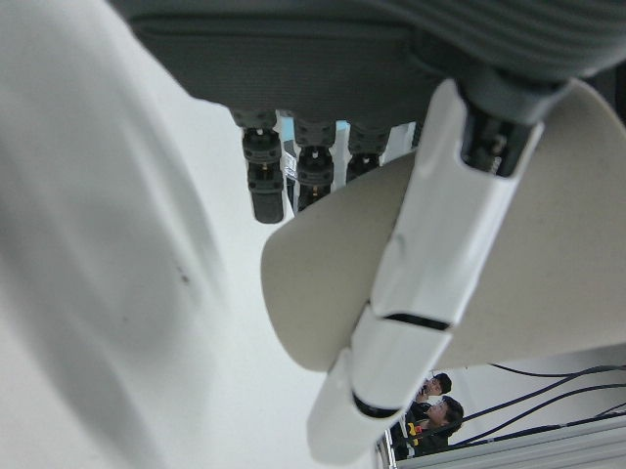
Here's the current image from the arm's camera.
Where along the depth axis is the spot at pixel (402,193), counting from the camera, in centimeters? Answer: I'd say 10 centimeters.
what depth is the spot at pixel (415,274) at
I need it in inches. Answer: It's roughly 3 inches from the lens.
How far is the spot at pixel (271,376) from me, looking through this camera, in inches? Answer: It's roughly 12 inches from the lens.
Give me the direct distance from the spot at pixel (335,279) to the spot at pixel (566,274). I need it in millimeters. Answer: I'd say 50 millimeters.
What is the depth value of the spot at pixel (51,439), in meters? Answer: Approximately 0.12 meters.
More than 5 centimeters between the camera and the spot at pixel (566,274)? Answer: Yes
